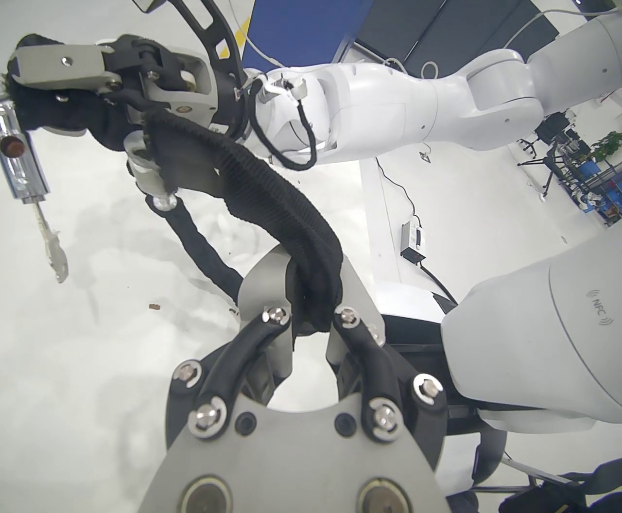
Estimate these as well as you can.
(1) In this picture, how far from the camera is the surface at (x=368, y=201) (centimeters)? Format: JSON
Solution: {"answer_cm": 163}
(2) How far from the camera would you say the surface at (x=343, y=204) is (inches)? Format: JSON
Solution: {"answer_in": 17}
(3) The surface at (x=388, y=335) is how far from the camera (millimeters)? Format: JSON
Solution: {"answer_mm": 729}
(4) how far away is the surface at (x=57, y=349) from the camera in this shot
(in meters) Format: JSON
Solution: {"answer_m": 0.19}
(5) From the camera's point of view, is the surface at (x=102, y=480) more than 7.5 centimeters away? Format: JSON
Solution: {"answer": true}
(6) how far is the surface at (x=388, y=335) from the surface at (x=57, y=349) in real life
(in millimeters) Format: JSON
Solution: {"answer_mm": 751}
